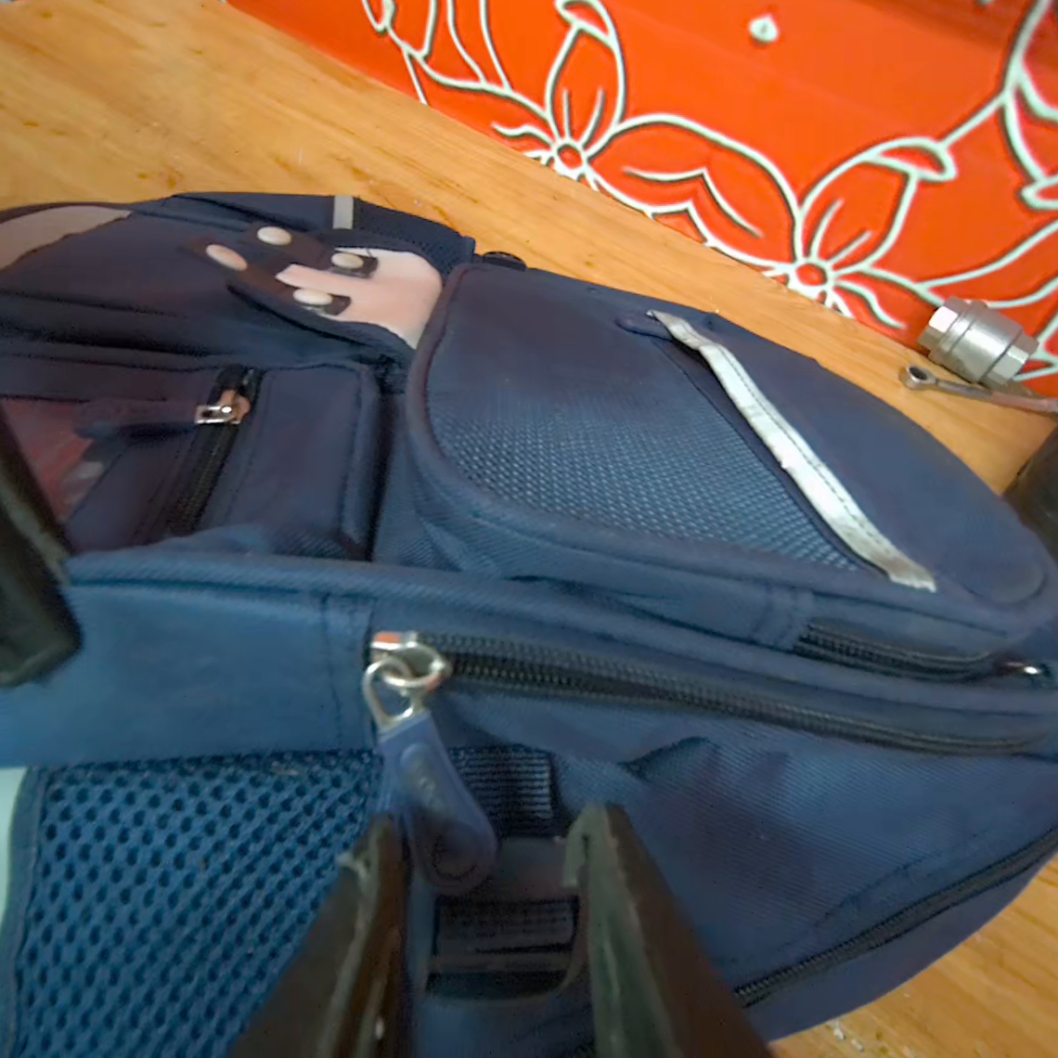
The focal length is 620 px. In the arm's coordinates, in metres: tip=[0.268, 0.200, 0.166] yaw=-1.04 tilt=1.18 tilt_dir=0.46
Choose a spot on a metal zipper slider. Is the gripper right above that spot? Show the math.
Metal zipper slider: at (452, 839)
Spot straight below the gripper: (488, 836)
Error right in the picture ≈ -0.006 m
Error up in the picture ≈ -0.002 m
Picture right, in the arm's axes = (cos(yaw), sin(yaw)) = (cos(-1.04), sin(-1.04)) = (0.506, -0.862)
Picture up, in the arm's axes = (-sin(yaw), cos(yaw)) = (0.862, 0.506)
Move = error right · picture right + error up · picture up = -0.006 · (0.506, -0.862) + (-0.002) · (0.862, 0.506) = (-0.005, 0.004) m
Goal = tip + move = (0.268, 0.200) + (-0.005, 0.004) = (0.263, 0.204) m
Length of the move = √((-0.005)² + 0.004²) = 0.006 m
Lined up (within 0.02 m)? 0.006 < 0.02, so yes
